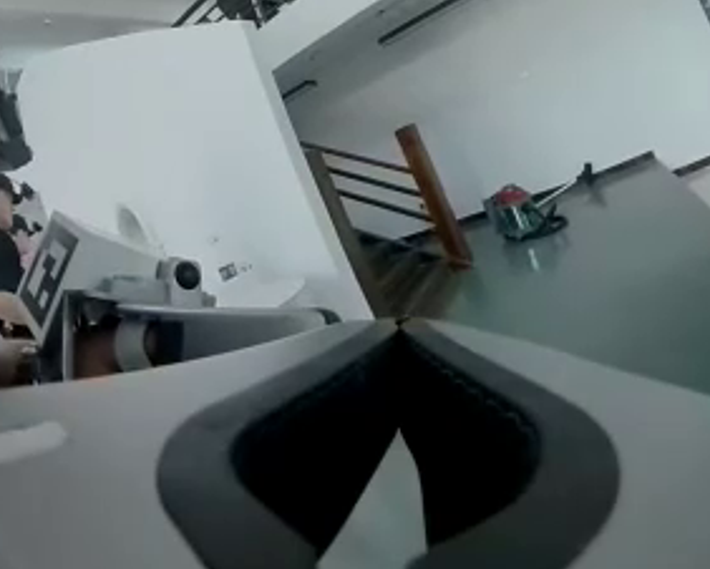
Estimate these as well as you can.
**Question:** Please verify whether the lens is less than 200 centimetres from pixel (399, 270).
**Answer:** no

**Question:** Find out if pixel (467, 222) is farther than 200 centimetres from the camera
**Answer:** yes

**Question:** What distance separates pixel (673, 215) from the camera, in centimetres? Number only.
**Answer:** 199.0

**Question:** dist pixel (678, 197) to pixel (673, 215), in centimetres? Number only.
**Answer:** 30.9

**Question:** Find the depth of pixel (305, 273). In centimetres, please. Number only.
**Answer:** 195.6

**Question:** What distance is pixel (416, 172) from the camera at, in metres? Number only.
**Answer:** 3.022

